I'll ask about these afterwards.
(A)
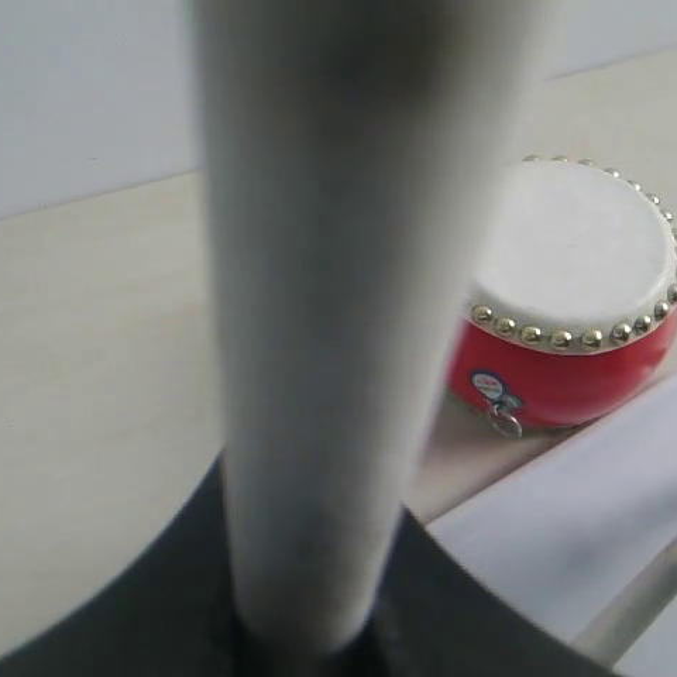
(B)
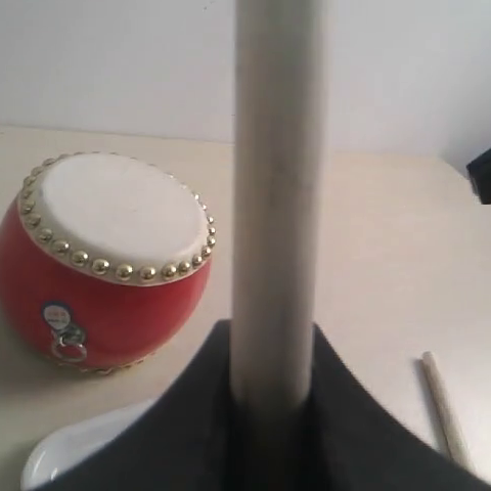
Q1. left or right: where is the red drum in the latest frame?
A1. Left.

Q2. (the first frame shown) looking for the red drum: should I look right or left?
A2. Right.

